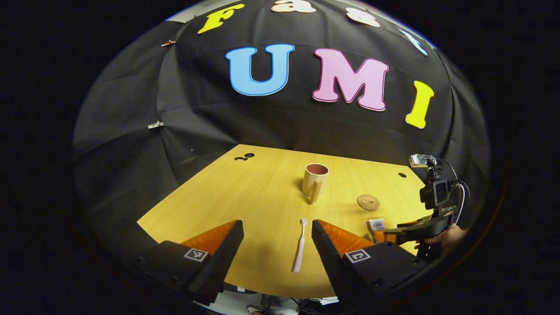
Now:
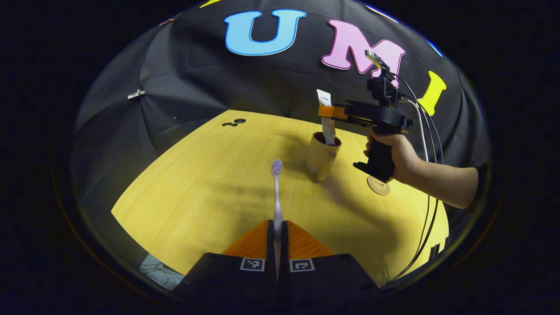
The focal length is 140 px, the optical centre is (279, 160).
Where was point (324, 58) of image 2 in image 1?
[315, 94]
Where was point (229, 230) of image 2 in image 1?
hidden
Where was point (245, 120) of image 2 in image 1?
[253, 155]
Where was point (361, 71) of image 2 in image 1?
[348, 100]
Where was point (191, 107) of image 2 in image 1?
[206, 141]
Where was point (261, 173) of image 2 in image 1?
[267, 197]
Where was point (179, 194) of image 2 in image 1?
[201, 213]
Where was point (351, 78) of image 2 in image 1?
[340, 109]
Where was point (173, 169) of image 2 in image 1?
[196, 194]
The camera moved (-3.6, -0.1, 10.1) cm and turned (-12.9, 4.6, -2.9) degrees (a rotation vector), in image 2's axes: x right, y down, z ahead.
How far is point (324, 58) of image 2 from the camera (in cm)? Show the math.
In image 1: (315, 94)
Lens distortion: too large to triangulate
Depth ≈ 42.2 cm
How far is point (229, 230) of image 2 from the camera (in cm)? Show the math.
In image 1: hidden, so can't triangulate
Depth ≈ 21.5 cm
